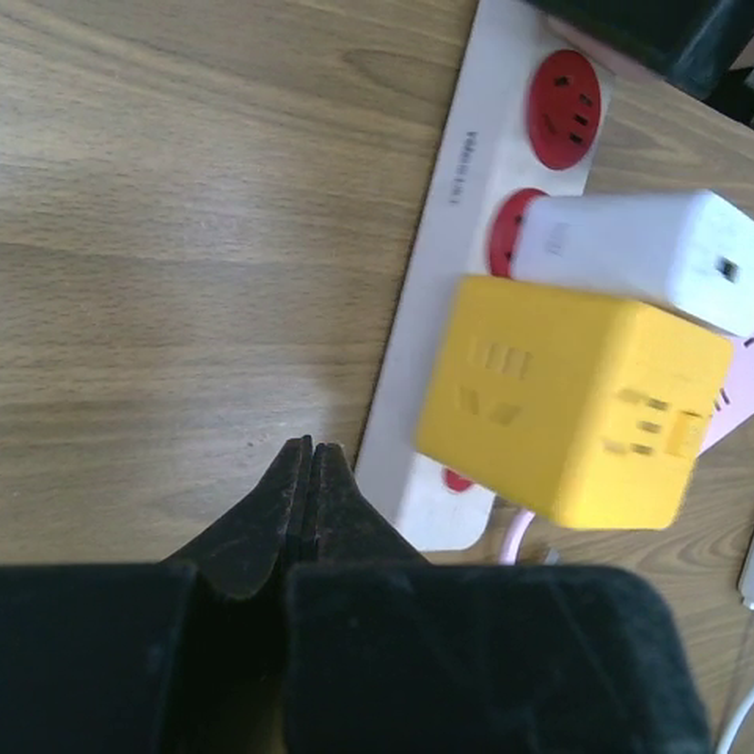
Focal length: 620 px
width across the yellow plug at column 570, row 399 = 8 cm.
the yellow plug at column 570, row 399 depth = 15 cm.
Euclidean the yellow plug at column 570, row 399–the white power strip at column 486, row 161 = 9 cm.
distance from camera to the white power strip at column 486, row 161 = 19 cm.
